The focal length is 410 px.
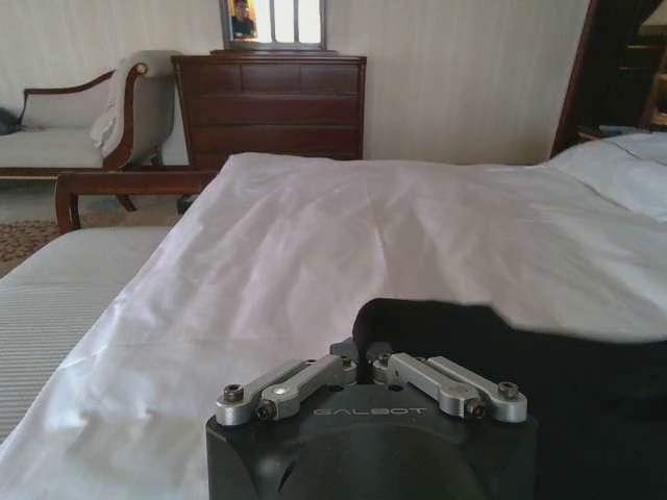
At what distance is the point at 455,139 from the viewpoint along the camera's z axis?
10.121 ft

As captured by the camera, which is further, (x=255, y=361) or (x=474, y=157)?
(x=474, y=157)

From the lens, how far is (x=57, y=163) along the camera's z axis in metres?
2.326

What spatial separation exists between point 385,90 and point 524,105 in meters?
1.041

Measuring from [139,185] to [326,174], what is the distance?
573 mm

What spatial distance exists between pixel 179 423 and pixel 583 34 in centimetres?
339.8

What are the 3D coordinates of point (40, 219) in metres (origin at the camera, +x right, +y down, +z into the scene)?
(-1.701, -0.210, 2.354)

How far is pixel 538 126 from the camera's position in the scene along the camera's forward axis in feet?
10.056

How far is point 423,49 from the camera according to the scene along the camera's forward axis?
280.4 cm

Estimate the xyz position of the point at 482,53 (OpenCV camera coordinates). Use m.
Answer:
(1.016, -1.399, 2.829)

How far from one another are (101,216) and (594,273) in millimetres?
2537

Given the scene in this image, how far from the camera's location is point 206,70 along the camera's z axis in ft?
7.817

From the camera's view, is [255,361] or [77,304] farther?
[77,304]

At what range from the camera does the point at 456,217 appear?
82.8cm

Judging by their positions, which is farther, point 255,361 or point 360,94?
point 360,94

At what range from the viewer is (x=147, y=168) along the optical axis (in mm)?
3026

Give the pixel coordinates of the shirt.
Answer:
(541,366)

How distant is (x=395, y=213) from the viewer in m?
0.850
